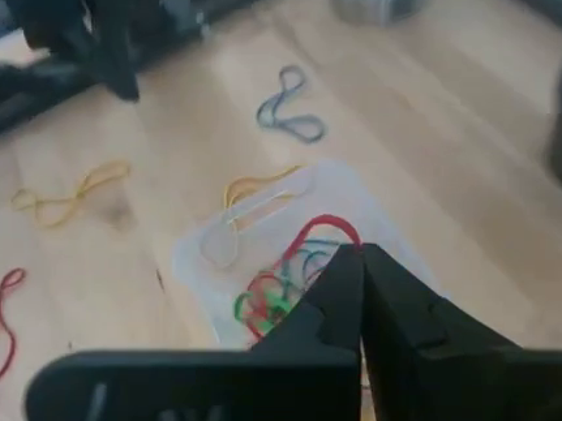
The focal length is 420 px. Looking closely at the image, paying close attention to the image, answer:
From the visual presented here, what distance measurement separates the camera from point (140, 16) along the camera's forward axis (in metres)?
0.503

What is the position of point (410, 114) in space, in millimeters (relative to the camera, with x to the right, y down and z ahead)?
(130, -97, 416)

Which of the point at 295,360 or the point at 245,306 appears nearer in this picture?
the point at 295,360

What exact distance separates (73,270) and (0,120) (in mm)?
237

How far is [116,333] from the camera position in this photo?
0.366 metres

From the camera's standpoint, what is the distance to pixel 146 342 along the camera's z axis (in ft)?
1.169

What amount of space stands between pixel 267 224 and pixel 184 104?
19.4cm

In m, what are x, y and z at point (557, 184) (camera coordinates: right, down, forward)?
(0.238, -0.022, 0.344)

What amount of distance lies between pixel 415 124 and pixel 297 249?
17.3 cm

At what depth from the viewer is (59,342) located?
0.373 m

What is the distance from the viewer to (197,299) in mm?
366

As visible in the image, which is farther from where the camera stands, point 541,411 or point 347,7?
point 347,7

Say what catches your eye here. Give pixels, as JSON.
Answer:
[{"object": "red rubber band", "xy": [326, 233]}]

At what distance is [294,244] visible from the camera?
1.209ft

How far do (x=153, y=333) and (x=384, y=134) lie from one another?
0.905 ft

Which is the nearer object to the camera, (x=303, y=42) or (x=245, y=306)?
(x=245, y=306)

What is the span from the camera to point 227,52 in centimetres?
51.9

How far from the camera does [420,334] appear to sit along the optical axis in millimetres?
62
